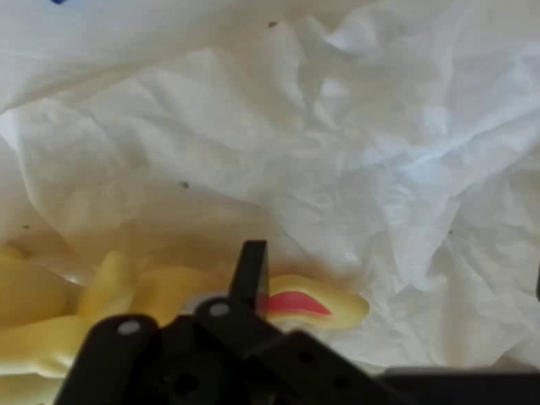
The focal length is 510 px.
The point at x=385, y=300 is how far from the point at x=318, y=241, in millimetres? approximately 38 mm
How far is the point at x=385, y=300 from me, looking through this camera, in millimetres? approximately 190 mm
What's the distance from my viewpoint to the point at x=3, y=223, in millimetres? approximately 164 mm
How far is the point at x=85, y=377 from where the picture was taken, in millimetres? approximately 95 mm
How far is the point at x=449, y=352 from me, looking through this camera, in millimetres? approximately 200 mm
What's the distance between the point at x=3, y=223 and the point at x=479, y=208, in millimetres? approximately 159 mm
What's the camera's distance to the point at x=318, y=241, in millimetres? approximately 176 mm
